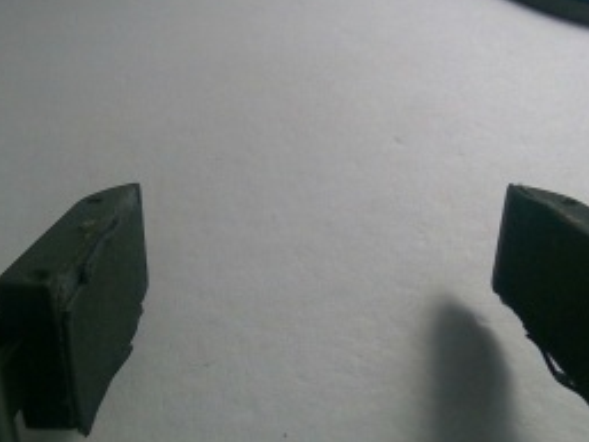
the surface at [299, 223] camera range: 0.111 meters
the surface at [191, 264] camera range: 0.104 meters
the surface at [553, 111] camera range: 0.133 meters
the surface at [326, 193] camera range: 0.115 meters
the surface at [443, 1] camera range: 0.147 meters
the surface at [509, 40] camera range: 0.143 meters
